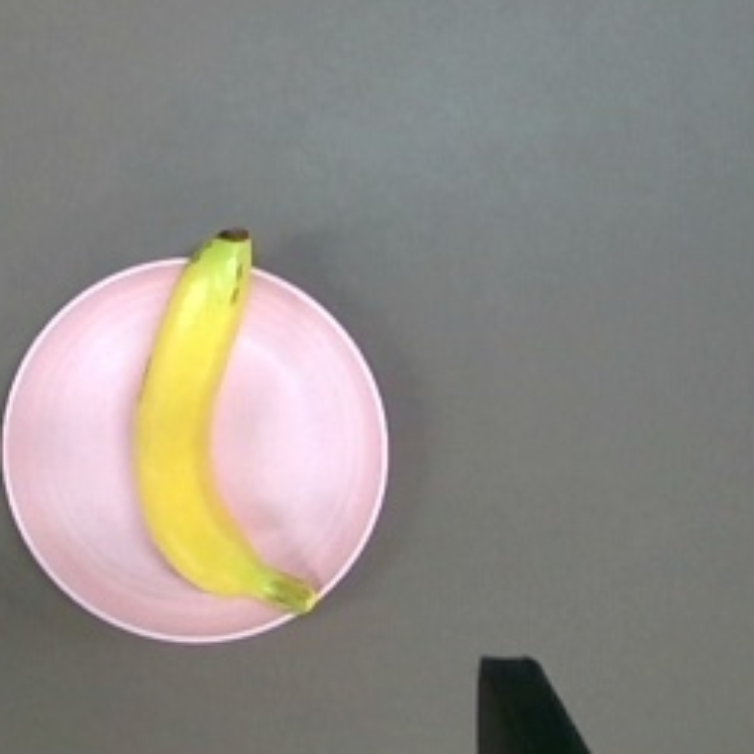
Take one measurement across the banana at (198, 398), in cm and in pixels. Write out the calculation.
Real size ≈ 15.9 cm
Edges: (177, 283), (236, 595)
Apparent size = sqrt((236 - 177)^2 + (595 - 283)^2) = 318 px
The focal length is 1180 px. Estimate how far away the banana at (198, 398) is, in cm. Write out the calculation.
Distance = focal length * real size / apparent size = 1180 * 15.9 / 318 = 59.0 cm
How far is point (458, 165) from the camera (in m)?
0.61
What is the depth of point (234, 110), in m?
0.62
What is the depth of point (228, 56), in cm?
61.7
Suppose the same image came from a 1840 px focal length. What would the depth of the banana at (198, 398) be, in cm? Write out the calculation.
Distance = focal length * real size / apparent size = 1840 * 15.9 / 318 = 92.0 cm
